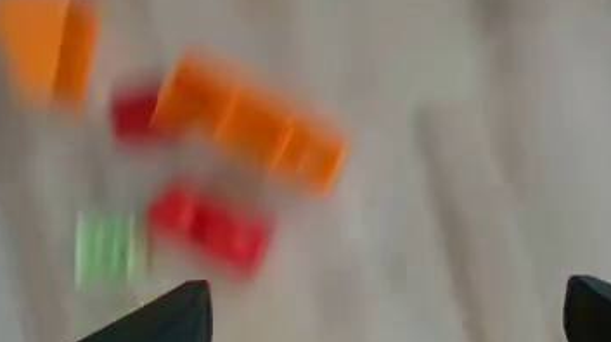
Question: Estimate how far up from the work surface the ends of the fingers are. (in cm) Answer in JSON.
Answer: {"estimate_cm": 20.0}

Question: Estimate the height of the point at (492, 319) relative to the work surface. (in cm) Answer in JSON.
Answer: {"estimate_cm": 0.0}

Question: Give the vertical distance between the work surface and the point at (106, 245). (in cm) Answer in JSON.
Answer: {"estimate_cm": 2.1}

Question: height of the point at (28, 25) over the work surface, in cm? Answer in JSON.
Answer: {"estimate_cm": 3.1}

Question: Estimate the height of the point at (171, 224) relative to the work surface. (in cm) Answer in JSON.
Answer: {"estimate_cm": 3.5}

